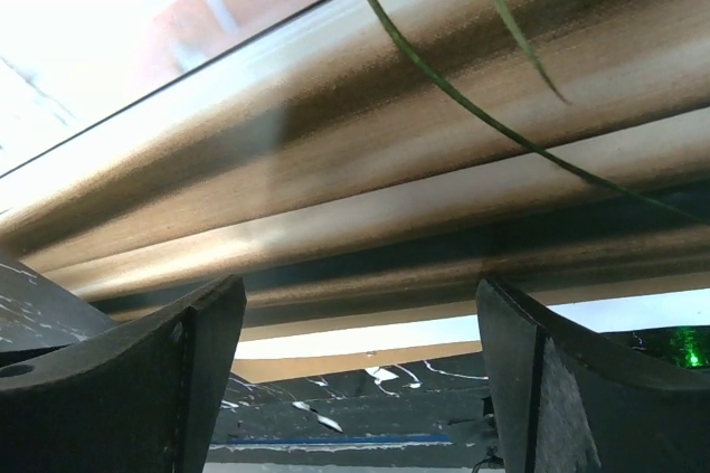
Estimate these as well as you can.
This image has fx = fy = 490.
jaw tips to the pane forward along the tool axis: 2.4 centimeters
left or right from the gripper to the pane: left
